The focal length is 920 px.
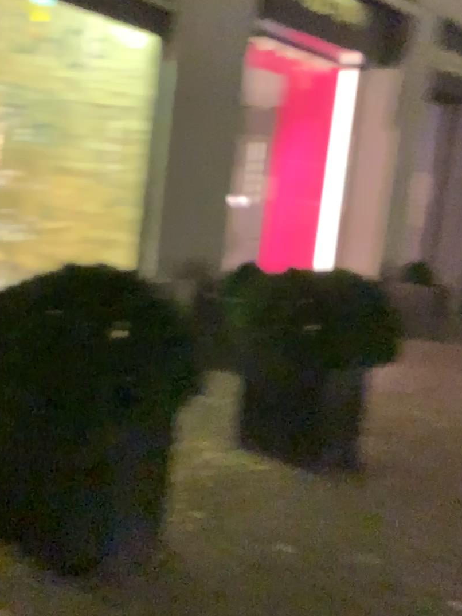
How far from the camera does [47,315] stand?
3.10 meters

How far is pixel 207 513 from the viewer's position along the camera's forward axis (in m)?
3.71

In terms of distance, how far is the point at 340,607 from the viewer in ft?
10.1

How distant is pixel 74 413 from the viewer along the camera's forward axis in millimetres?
3100

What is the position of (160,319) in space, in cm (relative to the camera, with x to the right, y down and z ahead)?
(-24, 4, 315)

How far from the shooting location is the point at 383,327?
4.43 metres

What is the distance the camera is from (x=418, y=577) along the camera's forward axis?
133 inches

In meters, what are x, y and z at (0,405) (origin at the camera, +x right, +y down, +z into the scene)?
(-0.81, 0.34, 3.30)

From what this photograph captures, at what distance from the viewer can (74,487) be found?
3177 mm

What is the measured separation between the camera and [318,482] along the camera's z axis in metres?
4.24

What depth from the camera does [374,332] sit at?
4.40 m

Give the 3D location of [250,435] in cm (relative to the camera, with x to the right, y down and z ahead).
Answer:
(10, 65, 473)
